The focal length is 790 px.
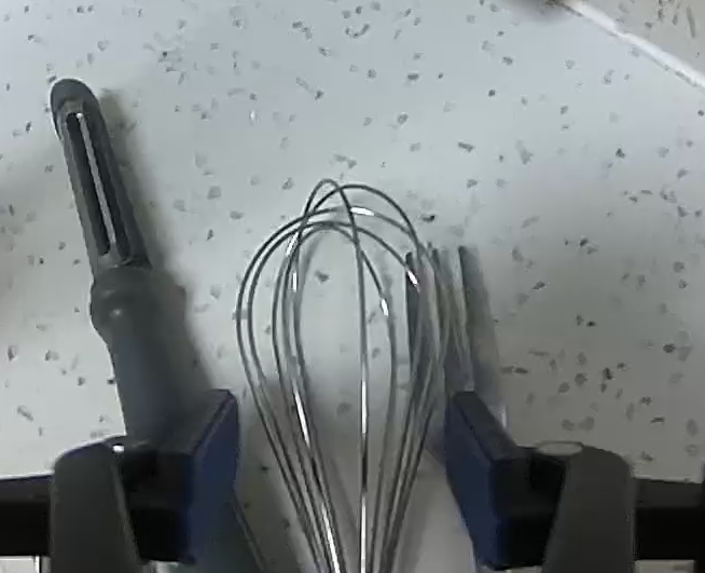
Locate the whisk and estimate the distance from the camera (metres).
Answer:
(358, 333), 0.200 metres

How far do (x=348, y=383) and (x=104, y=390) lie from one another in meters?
0.061

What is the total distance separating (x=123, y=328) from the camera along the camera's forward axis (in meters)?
0.190

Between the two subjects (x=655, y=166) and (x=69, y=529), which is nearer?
(x=69, y=529)

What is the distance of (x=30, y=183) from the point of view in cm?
22.3

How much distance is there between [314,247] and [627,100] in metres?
0.106

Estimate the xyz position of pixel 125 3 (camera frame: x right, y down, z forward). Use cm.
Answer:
(-7.8, -9.6, 25.7)

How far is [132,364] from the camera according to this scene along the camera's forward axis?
0.610 feet

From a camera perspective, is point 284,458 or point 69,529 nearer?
point 69,529

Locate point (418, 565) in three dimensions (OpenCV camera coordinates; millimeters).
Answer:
(15, 63, 175)

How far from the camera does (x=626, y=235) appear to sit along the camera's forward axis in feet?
0.687

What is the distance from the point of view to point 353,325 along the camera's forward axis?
0.660 feet

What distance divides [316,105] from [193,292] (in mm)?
68

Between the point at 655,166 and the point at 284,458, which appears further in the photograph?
the point at 655,166

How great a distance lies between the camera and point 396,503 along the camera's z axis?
7.09 inches

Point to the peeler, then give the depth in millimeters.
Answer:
[115, 269], 197 millimeters

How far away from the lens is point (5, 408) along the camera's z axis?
19.2cm

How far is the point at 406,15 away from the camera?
24.8cm

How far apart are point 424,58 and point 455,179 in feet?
0.149
